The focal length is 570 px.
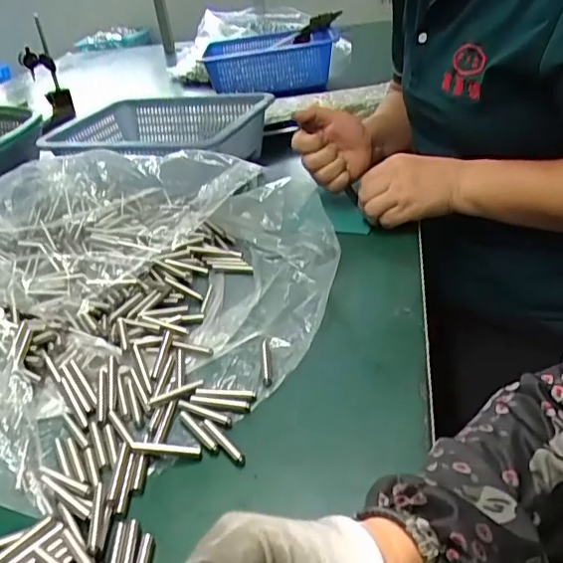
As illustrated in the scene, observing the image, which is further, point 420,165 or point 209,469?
point 420,165

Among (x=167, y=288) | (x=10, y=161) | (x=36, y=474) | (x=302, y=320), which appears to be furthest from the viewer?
(x=10, y=161)

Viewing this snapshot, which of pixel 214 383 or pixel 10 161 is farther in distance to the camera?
pixel 10 161

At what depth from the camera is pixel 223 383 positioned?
464mm

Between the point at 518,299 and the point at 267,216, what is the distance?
1.044ft

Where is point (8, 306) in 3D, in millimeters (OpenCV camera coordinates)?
(-262, 24, 545)

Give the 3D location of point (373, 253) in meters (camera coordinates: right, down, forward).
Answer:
(0.104, -0.032, 0.639)

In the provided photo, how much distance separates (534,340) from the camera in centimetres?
70.4

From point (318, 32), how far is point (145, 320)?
102.8 centimetres

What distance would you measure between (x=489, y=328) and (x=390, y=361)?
0.302m

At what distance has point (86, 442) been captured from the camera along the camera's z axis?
0.423m

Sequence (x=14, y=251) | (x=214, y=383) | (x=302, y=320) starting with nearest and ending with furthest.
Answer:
(x=214, y=383), (x=302, y=320), (x=14, y=251)

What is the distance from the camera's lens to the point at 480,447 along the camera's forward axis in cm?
28.7

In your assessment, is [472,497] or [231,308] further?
[231,308]

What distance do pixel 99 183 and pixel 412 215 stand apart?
360 mm

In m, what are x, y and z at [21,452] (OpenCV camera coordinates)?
(-0.177, 0.116, 0.387)

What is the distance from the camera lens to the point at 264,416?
1.405 feet

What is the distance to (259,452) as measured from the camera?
0.403m

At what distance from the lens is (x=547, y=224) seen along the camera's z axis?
615 mm

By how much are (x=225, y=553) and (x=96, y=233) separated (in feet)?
1.645

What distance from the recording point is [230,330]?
0.523 meters

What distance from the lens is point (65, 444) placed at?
42.4 cm

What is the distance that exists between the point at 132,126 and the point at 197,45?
78.7cm
